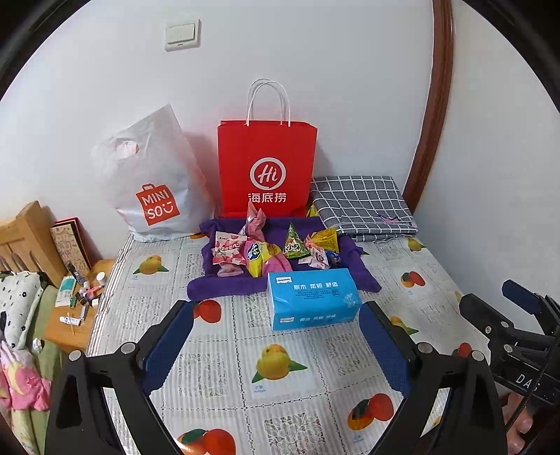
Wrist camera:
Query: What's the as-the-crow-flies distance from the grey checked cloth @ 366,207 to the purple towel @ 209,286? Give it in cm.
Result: 49.4 centimetres.
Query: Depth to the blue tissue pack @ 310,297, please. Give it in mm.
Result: 337 millimetres.
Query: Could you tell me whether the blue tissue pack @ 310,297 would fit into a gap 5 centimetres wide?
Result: No.
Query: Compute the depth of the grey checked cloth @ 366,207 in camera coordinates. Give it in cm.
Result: 60.5 centimetres.
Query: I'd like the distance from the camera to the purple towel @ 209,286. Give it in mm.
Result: 378 millimetres.
